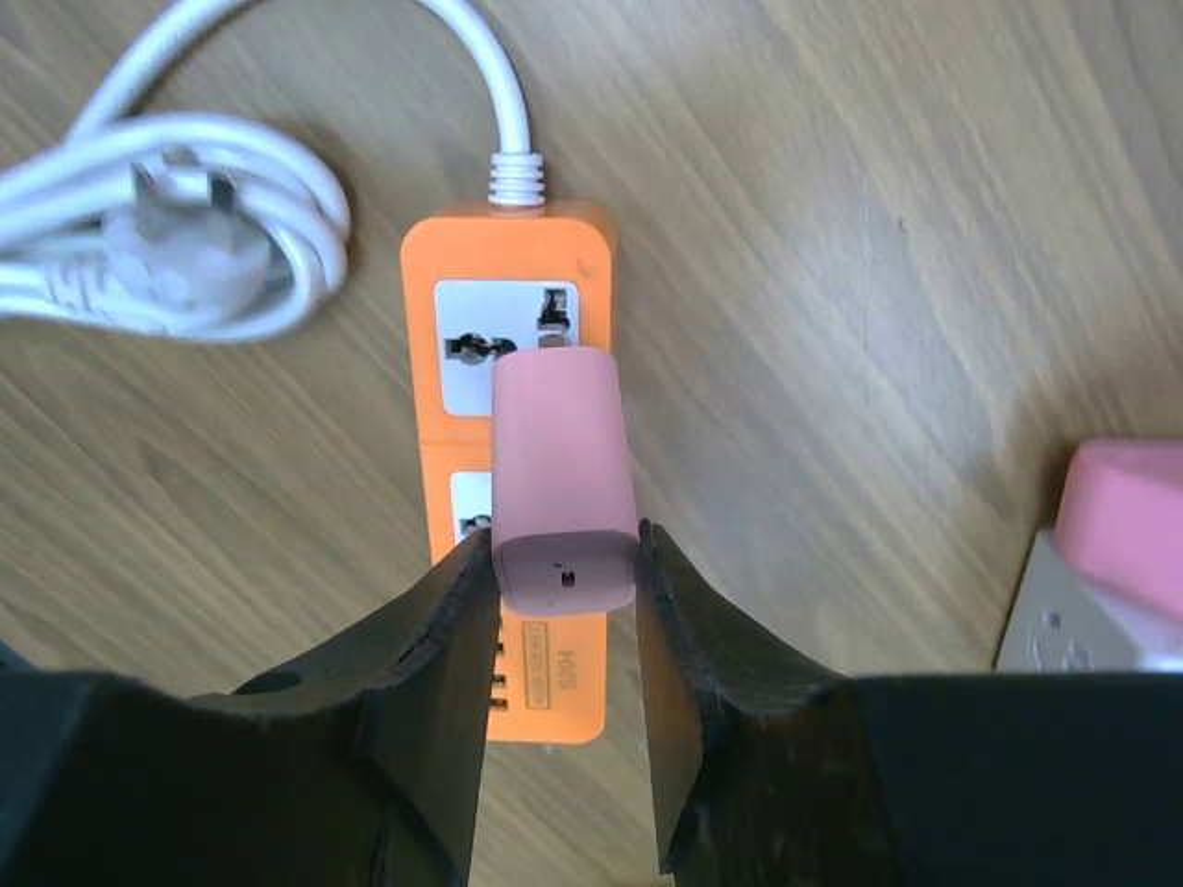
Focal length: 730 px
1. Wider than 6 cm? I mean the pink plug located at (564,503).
Nope.
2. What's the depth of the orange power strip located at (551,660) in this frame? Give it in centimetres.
21 cm.
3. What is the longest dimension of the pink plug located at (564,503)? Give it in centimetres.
6 cm.
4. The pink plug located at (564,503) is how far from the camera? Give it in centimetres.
14 cm.
